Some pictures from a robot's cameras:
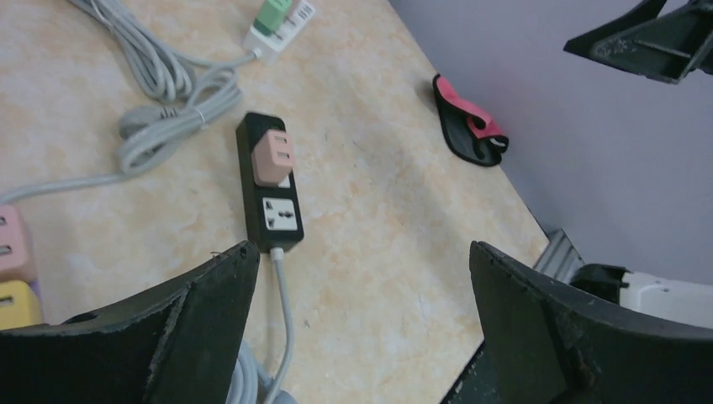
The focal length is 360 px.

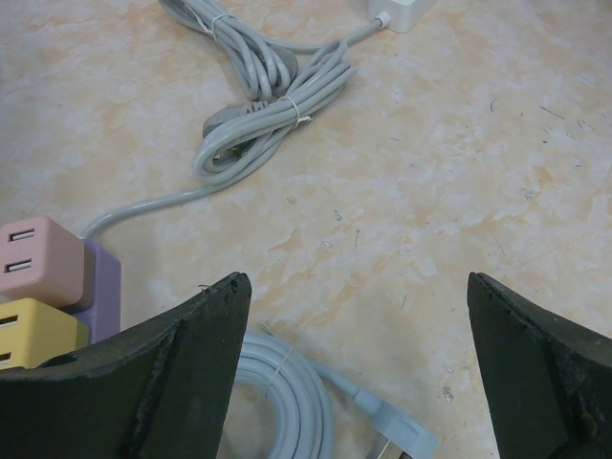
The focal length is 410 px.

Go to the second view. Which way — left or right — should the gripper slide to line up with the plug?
Left.
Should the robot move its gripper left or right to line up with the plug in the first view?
Left.
